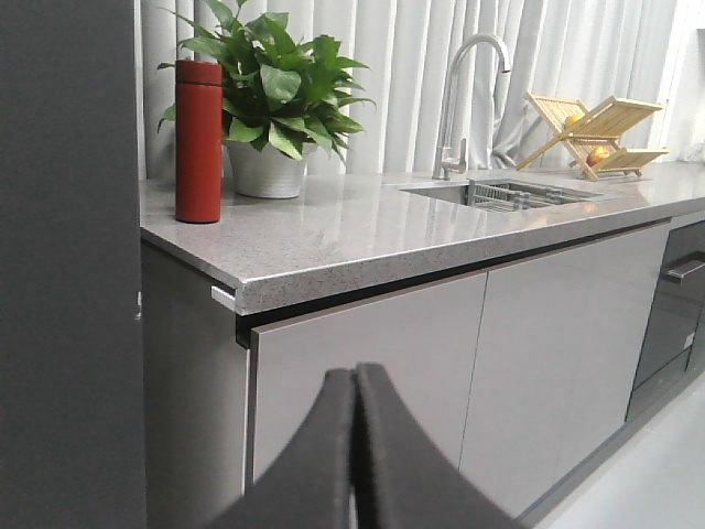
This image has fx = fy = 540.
Q: Would you say the plain red bottle or point 261,510 is farther from the camera? Use a full sentence.
A: Between the plain red bottle and point 261,510, the object deeper in the scene is the plain red bottle.
Q: What's the distance to point 260,42 from the camera position, in m? Tell me briefly.
A: Point 260,42 appears at a camera distance of 1.046 m.
Q: Depth reading at the potted plant, in m? Use a full sentence.
A: From where the picture was taken, the potted plant is about 1.001 m away.
